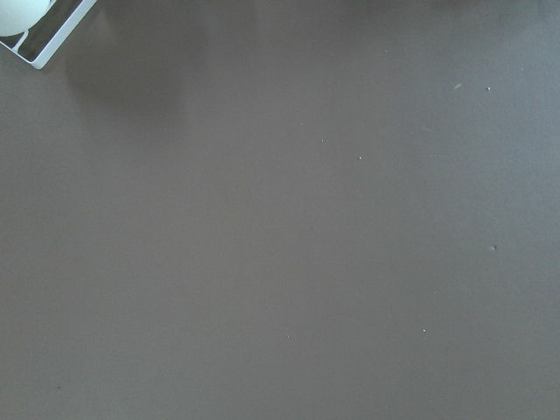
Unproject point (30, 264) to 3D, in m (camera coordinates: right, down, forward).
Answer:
(-0.238, 0.050, 0.387)

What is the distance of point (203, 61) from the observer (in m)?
0.40

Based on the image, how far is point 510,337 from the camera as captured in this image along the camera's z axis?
389 mm

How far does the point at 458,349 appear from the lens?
0.39 m

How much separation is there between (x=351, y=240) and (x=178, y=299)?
0.17 metres

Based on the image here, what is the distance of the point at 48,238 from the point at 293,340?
253 millimetres

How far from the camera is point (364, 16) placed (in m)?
0.40

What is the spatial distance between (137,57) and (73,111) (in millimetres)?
82

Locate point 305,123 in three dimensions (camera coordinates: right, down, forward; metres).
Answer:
(0.025, -0.087, 0.398)

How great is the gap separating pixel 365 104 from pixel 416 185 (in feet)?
0.31

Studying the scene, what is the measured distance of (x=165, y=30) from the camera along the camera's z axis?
0.40m

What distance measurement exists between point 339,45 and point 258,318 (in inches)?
10.97

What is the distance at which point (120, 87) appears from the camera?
398 millimetres

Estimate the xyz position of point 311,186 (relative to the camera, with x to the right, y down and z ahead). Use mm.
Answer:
(30, -25, 395)

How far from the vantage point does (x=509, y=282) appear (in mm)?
392

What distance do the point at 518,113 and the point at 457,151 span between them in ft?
0.24

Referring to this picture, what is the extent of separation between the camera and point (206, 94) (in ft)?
1.31

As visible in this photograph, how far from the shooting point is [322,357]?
15.16 inches
